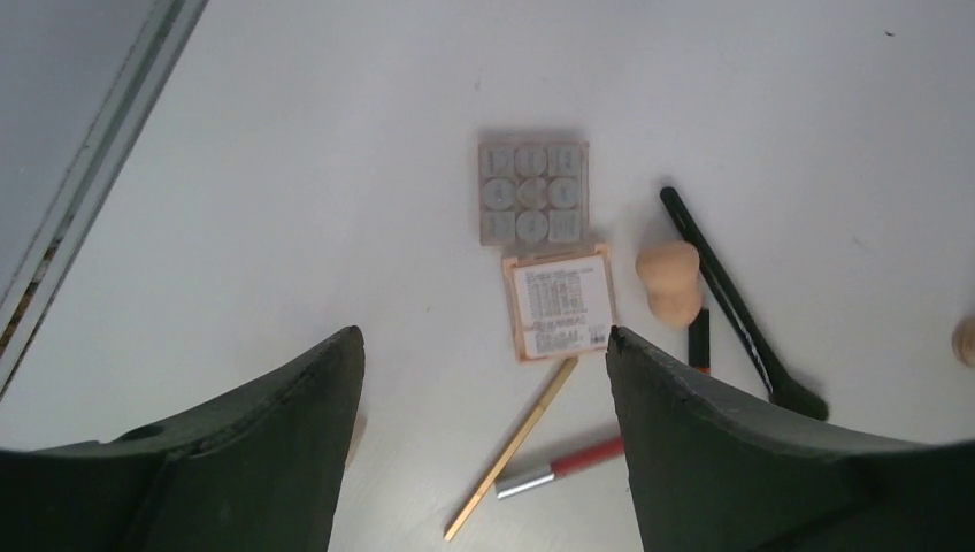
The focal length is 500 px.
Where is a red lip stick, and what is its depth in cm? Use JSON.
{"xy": [570, 466], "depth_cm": 32.7}
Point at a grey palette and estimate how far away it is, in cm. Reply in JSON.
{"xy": [535, 191], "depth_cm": 31.2}
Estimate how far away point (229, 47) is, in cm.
31.8
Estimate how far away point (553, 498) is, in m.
0.339
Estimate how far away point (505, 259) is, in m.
0.317
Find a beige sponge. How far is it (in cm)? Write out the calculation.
Pixel: (670, 280)
Endpoints: (661, 243), (687, 327)
Size in pixels = √((687 - 661)² + (327 - 243)²) = 88 px
True size ≈ 5.6 cm
Depth = focal length × true size / size in pixels = 500 × 5.6 / 88 = 31.8 cm
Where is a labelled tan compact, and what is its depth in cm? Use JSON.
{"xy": [560, 308], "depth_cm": 31.8}
